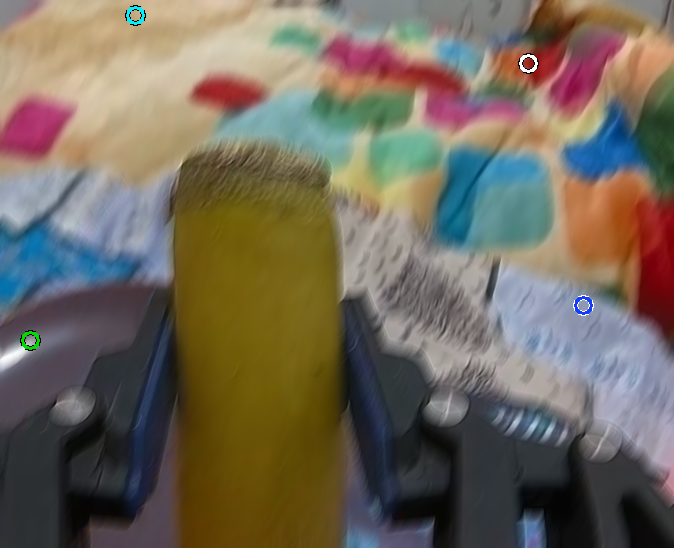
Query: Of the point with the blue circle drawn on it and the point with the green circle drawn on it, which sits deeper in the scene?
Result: the point with the blue circle drawn on it
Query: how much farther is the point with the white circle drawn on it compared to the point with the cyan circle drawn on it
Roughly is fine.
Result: 21 cm
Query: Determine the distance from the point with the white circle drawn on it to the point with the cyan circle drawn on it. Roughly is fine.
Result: 71 cm
